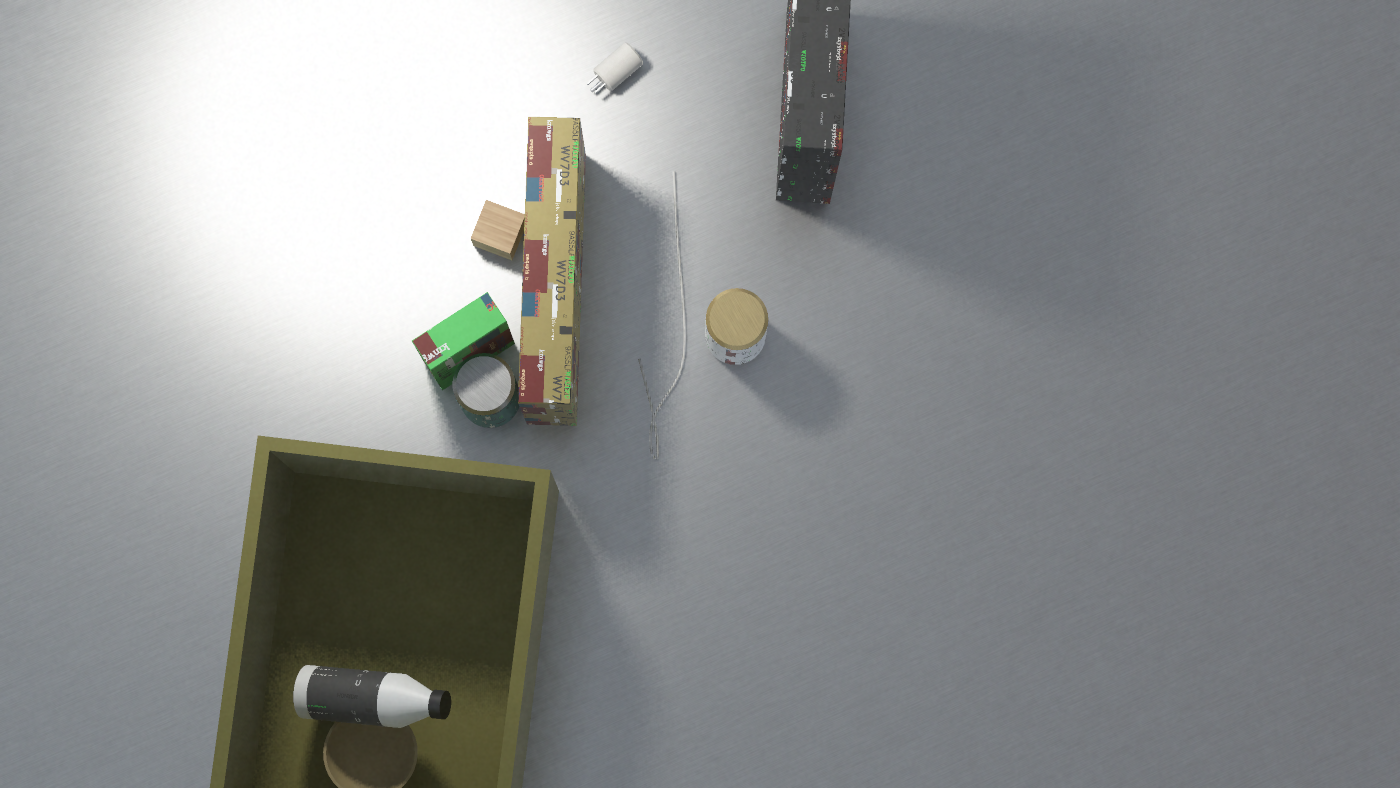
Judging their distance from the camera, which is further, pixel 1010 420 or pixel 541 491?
pixel 1010 420

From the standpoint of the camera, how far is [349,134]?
3587 millimetres

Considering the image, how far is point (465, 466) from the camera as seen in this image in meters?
3.320

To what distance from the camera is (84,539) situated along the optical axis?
3.529m

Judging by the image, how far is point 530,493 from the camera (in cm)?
345.3

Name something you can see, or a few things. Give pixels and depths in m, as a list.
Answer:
- bottle (366, 697): 3.396 m
- box (463, 338): 3.391 m

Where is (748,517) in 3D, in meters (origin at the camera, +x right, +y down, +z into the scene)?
(0.052, 0.134, 3.535)

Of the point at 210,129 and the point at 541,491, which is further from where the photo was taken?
the point at 210,129

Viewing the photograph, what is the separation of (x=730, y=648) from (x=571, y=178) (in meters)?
0.540

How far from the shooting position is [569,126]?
11.131ft

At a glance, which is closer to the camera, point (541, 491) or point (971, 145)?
point (541, 491)

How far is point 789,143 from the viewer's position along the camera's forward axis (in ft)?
10.781

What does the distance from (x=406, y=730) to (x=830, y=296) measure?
65.6 cm

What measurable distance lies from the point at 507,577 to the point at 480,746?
18.3 centimetres

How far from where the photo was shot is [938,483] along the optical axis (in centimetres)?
354.0

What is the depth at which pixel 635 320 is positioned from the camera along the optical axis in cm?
356.2

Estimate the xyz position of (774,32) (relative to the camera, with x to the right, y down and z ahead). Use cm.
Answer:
(8.2, -39.8, 360.3)

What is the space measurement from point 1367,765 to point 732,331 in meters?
0.827
